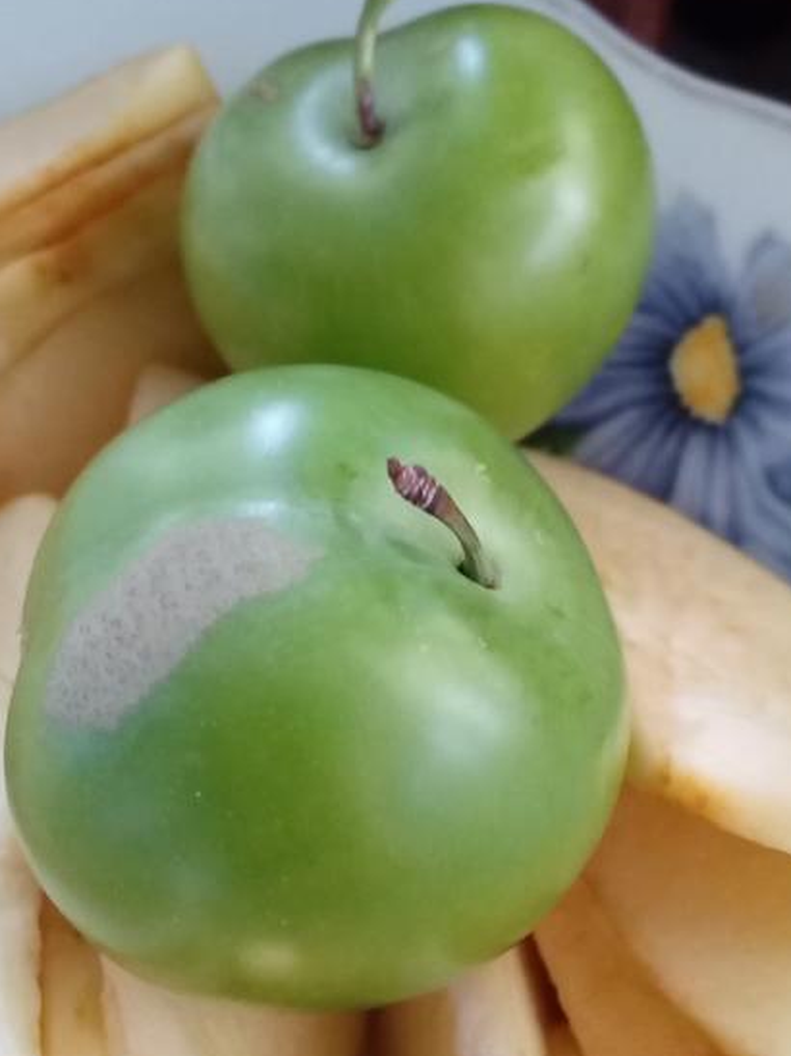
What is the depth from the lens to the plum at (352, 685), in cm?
8.4
